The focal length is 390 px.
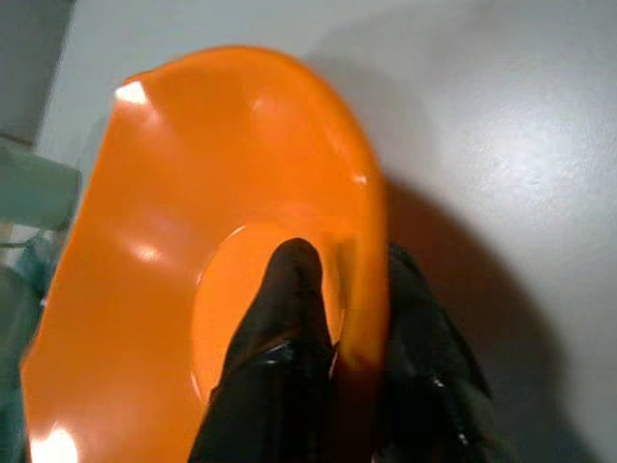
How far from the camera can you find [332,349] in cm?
6.8

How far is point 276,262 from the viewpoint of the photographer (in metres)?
0.08

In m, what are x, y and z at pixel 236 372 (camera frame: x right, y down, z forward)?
(-0.011, 0.022, 0.061)

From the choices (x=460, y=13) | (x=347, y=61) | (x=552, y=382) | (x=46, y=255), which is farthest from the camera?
(x=46, y=255)

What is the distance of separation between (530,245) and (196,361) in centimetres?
15.4

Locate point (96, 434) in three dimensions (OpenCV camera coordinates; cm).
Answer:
(-9.9, 9.5, 18.2)

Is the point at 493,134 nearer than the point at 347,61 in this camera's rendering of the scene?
Yes

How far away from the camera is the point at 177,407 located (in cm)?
18.1

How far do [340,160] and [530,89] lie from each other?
57mm

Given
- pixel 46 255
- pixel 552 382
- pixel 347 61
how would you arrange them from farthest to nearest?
1. pixel 46 255
2. pixel 347 61
3. pixel 552 382

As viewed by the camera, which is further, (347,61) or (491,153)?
(347,61)

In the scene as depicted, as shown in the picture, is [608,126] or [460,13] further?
[460,13]

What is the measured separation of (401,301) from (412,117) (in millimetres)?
74

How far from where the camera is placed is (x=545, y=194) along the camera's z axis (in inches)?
3.56

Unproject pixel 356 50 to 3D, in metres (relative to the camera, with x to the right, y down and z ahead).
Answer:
(0.019, -0.069, 0.149)

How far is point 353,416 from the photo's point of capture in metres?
0.06

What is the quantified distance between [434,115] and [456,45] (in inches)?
0.86

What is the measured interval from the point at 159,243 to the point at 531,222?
0.540 ft

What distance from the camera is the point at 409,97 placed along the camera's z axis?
125 millimetres

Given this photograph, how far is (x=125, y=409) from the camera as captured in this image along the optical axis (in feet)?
0.60

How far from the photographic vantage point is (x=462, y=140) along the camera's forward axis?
10.9 centimetres

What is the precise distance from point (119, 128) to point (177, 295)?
0.09 m

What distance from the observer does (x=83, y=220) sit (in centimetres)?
19.5
